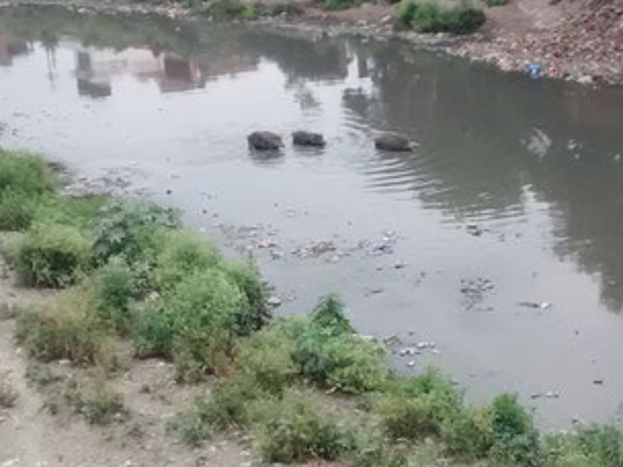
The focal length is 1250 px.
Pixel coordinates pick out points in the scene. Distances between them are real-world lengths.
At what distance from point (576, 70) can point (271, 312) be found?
11386mm

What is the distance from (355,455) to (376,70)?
1649cm

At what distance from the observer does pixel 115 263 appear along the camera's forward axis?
12.5 metres

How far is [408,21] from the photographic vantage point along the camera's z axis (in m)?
26.8

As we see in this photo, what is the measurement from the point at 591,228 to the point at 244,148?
6.27 m

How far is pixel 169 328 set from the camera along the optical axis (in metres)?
11.1

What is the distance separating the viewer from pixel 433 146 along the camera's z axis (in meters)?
19.0

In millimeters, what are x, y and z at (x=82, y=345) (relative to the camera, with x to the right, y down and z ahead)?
(-1954, 952, 10888)

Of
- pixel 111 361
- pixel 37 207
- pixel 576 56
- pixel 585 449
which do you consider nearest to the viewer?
pixel 585 449

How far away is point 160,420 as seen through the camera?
32.3ft

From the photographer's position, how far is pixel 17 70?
90.0 ft

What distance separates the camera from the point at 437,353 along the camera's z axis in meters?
11.5

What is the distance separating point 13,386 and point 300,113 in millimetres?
11653

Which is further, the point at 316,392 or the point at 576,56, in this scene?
the point at 576,56

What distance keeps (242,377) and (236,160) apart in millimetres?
8823

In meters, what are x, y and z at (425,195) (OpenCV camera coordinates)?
(1.49, -0.50, 16.39)

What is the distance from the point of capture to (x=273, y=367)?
33.4ft

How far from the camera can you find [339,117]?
21019 millimetres

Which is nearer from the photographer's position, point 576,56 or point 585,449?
point 585,449

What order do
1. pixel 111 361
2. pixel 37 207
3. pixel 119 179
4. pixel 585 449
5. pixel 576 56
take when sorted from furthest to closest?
1. pixel 576 56
2. pixel 119 179
3. pixel 37 207
4. pixel 111 361
5. pixel 585 449

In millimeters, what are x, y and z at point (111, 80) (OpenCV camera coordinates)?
(-4091, -3132, 25732)

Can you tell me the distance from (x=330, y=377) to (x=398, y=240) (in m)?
4.38

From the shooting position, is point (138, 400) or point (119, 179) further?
point (119, 179)
